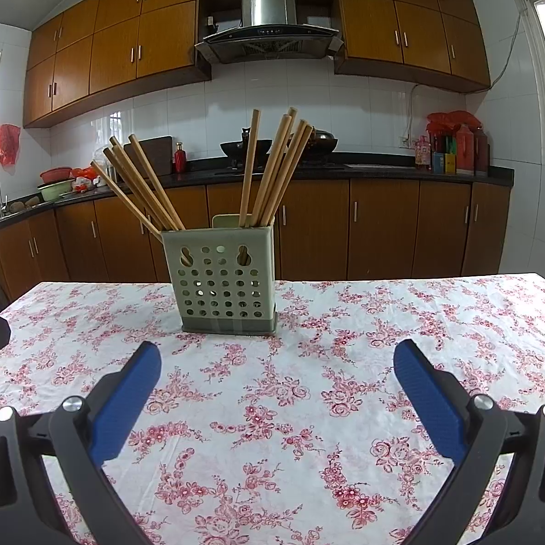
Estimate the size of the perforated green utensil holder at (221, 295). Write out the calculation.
Physical size ≈ 15.2 cm
Edge pixels: (217, 215), (221, 333)
Apparent size = √((221 - 217)² + (333 - 215)²) = 118 px
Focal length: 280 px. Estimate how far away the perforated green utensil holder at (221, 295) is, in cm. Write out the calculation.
Depth = focal length × physical size / apparent size = 280 × 15.2 / 118 = 36.1 cm
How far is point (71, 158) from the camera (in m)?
1.843
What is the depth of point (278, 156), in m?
0.240
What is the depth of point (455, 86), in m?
1.476
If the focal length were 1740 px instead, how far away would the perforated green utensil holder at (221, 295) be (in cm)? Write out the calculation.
Depth = focal length × physical size / apparent size = 1740 × 15.2 / 118 = 224.1 cm
